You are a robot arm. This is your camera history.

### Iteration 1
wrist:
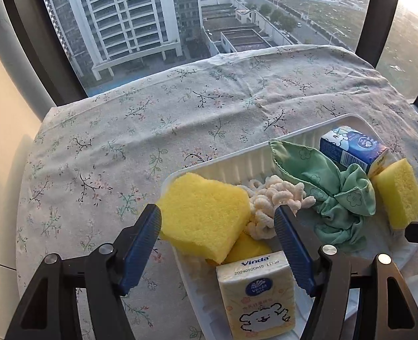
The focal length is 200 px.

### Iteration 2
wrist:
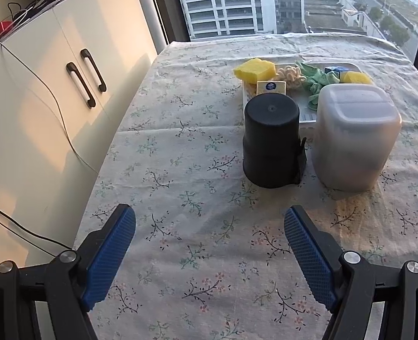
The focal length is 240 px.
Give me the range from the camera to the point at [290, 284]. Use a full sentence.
Relative to the camera, the point at [290, 284] sits at a depth of 0.258 m.
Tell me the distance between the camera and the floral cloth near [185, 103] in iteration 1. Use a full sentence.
The camera depth at the floral cloth near [185, 103] in iteration 1 is 0.296 m.
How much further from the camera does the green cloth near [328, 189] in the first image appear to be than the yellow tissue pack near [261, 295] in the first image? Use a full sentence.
From the viewpoint, the green cloth near [328, 189] in the first image is farther than the yellow tissue pack near [261, 295] in the first image by approximately 0.054 m.
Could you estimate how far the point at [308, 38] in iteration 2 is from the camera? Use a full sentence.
The point at [308, 38] in iteration 2 has a depth from the camera of 0.589 m.
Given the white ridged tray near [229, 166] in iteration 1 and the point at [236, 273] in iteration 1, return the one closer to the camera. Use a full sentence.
Of the white ridged tray near [229, 166] in iteration 1 and the point at [236, 273] in iteration 1, the camera is closer to the point at [236, 273] in iteration 1.
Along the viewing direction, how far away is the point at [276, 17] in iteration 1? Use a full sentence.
Along the camera's viewing axis, the point at [276, 17] in iteration 1 is 0.531 m out.
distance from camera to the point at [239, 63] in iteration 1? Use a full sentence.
The distance between the lens and the point at [239, 63] in iteration 1 is 0.333 m.
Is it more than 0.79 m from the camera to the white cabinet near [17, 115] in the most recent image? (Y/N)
N.
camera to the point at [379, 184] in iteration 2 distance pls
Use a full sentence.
The point at [379, 184] in iteration 2 is at a depth of 0.303 m.
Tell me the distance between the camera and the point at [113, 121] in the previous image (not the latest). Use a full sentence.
The z-distance from the camera to the point at [113, 121] in the previous image (not the latest) is 0.293 m.
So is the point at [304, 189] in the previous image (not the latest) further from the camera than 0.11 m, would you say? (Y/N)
Y.
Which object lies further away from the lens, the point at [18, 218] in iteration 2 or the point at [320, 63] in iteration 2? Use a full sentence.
For the point at [18, 218] in iteration 2 versus the point at [320, 63] in iteration 2, the deeper object is the point at [320, 63] in iteration 2.
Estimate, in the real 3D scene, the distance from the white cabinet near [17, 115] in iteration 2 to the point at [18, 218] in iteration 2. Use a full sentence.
The segment joining the white cabinet near [17, 115] in iteration 2 and the point at [18, 218] in iteration 2 has a length of 0.191 m.
